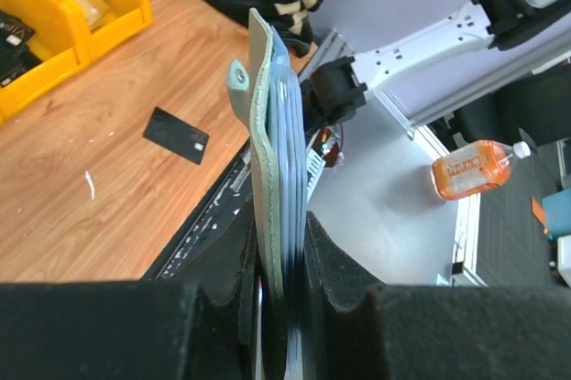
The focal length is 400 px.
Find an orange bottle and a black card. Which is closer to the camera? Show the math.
Orange bottle: at (473, 169), depth ≈ 83.8 cm
Black card: at (170, 133), depth ≈ 53.3 cm
Compare the depths: 53.3 < 83.8
Closer: black card
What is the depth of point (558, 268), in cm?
328.0
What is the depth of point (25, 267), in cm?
37.6
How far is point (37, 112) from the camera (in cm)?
43.6
